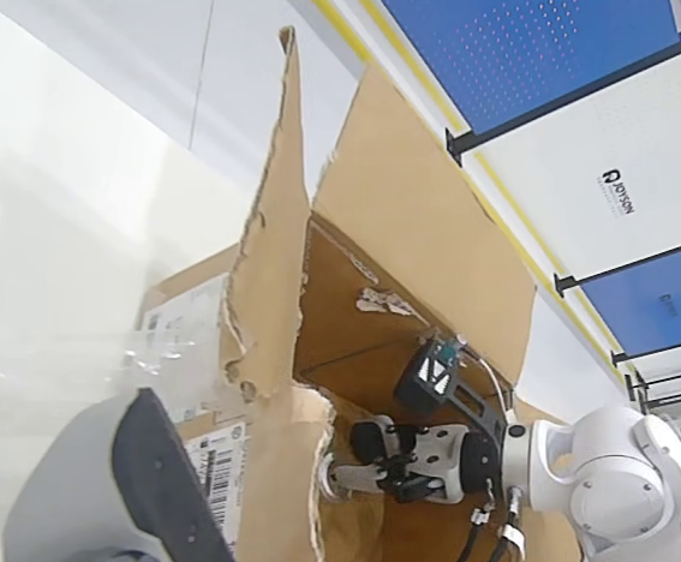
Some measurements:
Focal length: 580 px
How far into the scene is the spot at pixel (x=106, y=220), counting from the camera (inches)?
The depth is 18.1 in.

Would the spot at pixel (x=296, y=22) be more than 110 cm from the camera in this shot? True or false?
True

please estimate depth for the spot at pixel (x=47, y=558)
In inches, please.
The depth is 3.2 in.

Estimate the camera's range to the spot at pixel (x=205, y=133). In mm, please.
It's roughly 1572 mm from the lens.

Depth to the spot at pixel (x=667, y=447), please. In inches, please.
Looks like 15.5 in.

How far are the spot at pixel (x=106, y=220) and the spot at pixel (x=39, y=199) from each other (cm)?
It's about 4.6 cm.

